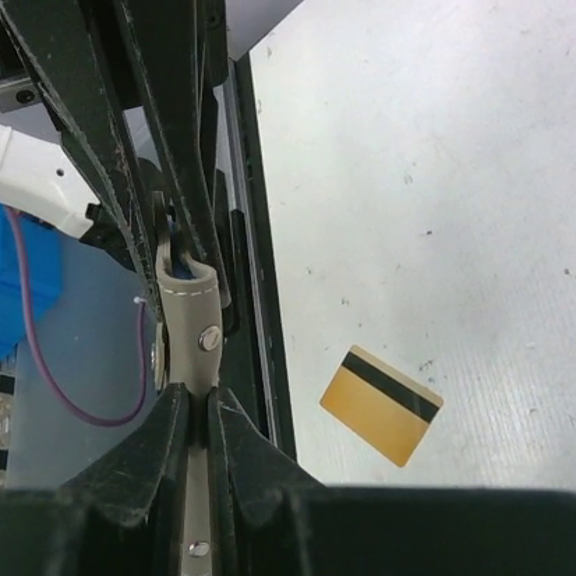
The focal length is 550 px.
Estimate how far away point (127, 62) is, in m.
0.129
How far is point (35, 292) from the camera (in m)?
0.817
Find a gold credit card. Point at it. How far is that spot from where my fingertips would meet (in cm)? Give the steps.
Where the fingertips would meet: at (198, 399), depth ≈ 14.9 cm
Gold credit card: at (371, 398), depth ≈ 39.3 cm
Forward = object depth − fingertip depth = 39.3 − 14.9 = 24.4 cm
Right of the fingertips ≈ 11.9 cm
Down from the fingertips ≈ 3.0 cm
Distance = √(forward² + right² + down²) = √(24.4² + 11.9² + 3.0²) = 27.3 cm
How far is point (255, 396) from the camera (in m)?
0.480
